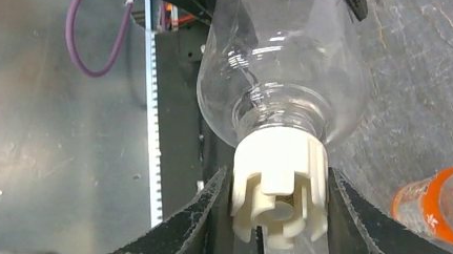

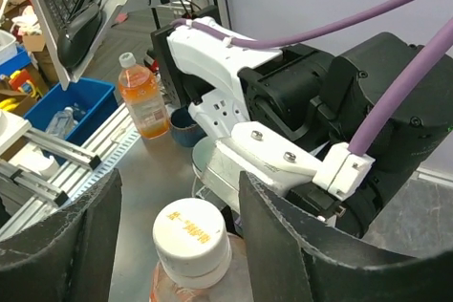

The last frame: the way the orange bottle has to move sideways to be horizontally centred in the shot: right.
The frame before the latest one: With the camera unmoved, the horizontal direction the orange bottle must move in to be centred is left.
